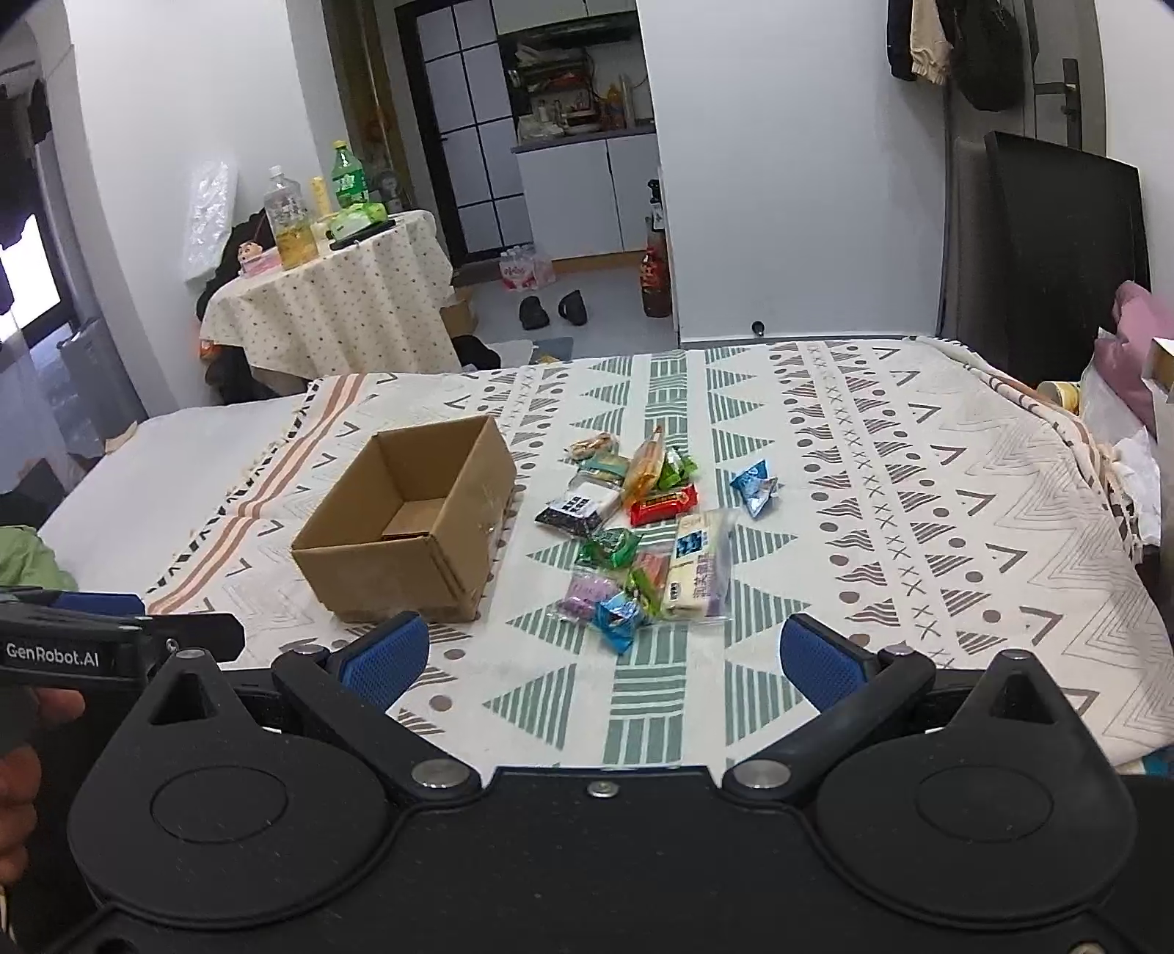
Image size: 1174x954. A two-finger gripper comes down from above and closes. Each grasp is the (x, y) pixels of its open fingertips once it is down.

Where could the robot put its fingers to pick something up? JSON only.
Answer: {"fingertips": [[655, 574], [742, 603]]}

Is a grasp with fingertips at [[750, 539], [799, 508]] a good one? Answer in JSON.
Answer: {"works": false, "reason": "misses"}

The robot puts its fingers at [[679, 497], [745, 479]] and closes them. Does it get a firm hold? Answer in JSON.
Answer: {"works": false, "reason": "finger_hits_object"}

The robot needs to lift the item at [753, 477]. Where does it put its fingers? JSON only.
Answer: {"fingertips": [[733, 499], [783, 485]]}

